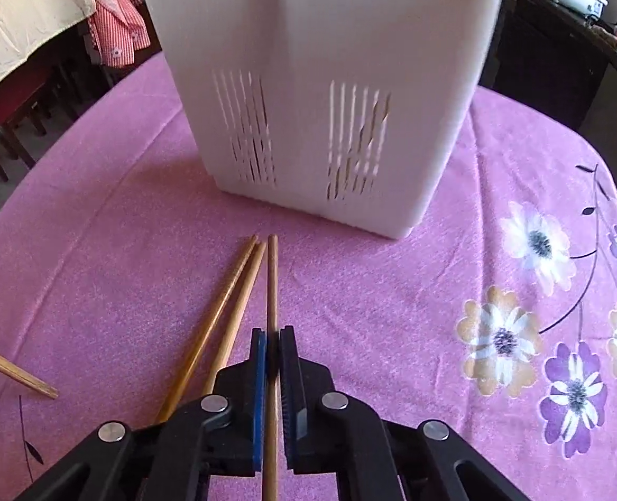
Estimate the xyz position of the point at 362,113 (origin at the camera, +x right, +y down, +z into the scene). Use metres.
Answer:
(0.023, -0.055, 0.123)

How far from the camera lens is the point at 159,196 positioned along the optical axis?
21.1 cm

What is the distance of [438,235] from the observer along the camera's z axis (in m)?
0.19

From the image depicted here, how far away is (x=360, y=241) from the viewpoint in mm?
191

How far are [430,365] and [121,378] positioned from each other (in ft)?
0.54

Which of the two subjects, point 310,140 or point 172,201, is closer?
point 310,140

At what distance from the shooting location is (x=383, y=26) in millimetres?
87

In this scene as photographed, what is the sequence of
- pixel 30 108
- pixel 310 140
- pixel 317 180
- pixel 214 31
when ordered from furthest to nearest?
1. pixel 30 108
2. pixel 317 180
3. pixel 310 140
4. pixel 214 31

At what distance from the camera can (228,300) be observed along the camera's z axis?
0.561ft

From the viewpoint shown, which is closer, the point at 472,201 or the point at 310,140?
the point at 310,140

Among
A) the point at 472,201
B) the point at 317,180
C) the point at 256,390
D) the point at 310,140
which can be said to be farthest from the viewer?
the point at 472,201

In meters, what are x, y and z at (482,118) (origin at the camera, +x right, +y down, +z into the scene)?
(0.172, -0.127, 0.265)

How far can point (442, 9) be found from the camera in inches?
2.90

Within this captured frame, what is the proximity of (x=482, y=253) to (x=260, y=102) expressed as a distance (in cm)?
15.7

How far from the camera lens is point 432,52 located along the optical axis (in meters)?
0.09

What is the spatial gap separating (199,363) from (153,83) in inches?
12.54

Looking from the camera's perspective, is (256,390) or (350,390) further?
(350,390)

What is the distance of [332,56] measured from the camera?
10.4 centimetres

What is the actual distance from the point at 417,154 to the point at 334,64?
5.2 cm

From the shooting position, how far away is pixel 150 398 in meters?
0.14

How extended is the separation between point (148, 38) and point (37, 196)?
0.99m

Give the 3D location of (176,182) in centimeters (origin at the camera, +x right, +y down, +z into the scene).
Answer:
(-9.4, -5.0, 21.8)

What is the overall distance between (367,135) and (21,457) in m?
0.27
